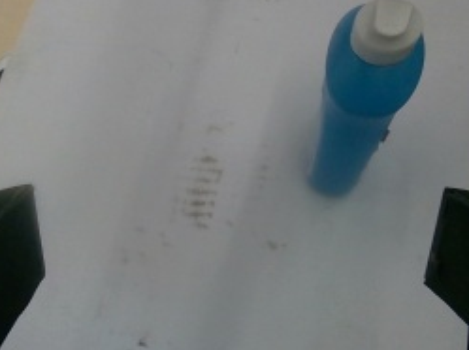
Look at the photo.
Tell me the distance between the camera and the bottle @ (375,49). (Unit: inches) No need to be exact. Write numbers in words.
Eight inches

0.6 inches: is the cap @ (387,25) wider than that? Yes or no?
Yes

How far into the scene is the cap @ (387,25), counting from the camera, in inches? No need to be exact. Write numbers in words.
Eight inches

